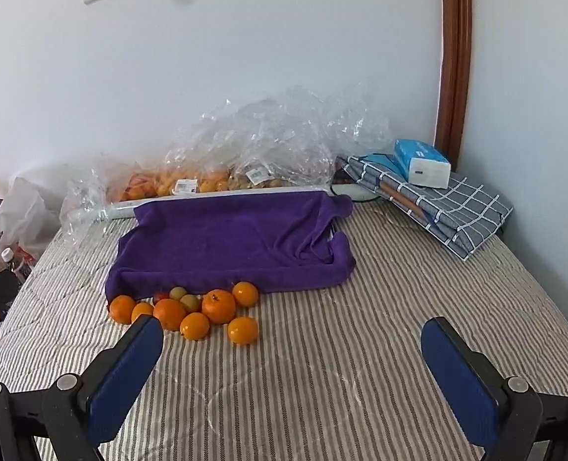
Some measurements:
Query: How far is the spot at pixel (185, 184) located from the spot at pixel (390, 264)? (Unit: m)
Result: roughly 0.438 metres
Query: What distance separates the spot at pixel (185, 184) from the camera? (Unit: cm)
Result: roughly 62.3 centimetres
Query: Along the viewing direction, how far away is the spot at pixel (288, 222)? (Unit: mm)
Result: roughly 520 millimetres
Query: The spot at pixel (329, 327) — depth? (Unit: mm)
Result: roughly 353 millimetres
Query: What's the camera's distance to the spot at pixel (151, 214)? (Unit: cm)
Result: roughly 51.5 centimetres
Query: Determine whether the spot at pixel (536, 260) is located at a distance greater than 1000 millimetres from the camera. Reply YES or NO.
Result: NO
